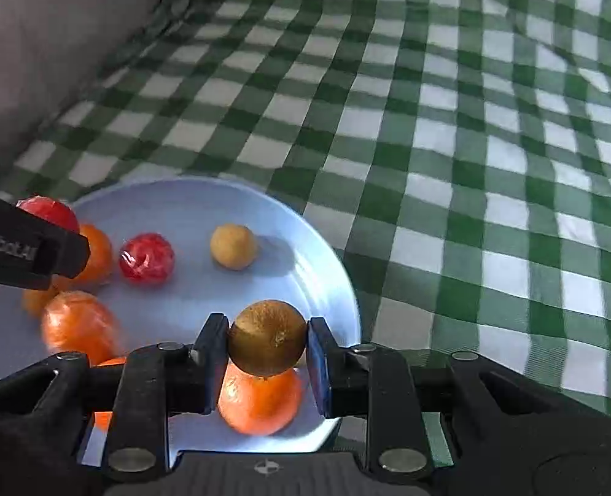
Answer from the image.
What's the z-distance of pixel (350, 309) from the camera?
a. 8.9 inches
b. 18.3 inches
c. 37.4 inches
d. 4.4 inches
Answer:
a
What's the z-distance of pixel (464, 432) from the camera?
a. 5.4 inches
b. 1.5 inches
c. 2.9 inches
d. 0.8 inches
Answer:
c
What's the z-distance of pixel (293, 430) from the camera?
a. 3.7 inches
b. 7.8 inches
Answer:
b
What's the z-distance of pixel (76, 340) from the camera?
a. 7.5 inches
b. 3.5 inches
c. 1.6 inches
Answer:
a
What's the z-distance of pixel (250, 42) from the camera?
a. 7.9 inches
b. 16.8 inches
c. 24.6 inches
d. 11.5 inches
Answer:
b
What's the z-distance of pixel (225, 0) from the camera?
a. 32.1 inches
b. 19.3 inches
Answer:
b
